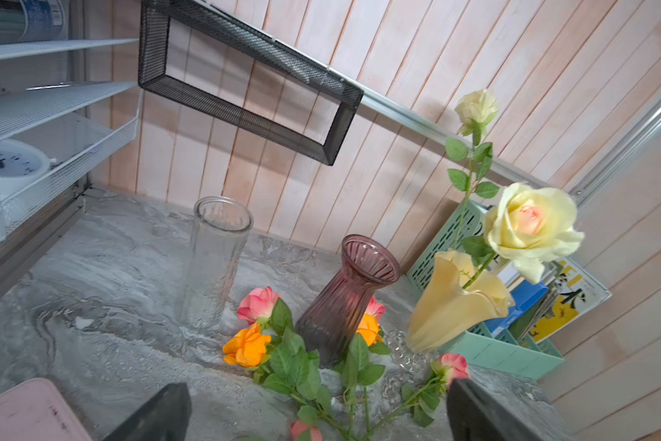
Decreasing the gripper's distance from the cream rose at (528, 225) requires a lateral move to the right.
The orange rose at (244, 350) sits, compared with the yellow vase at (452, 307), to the left in the photo.
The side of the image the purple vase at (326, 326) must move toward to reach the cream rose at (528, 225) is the right.
